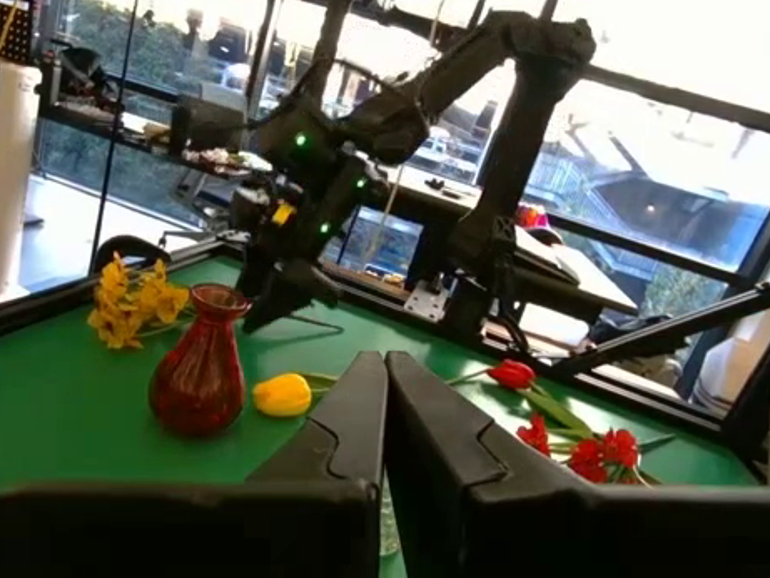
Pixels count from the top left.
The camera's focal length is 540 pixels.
[request] Am I, at my fingertips, closer than 5 inches to the yellow tulip seen at (281, 393)? Reply YES or NO.
[reply] NO
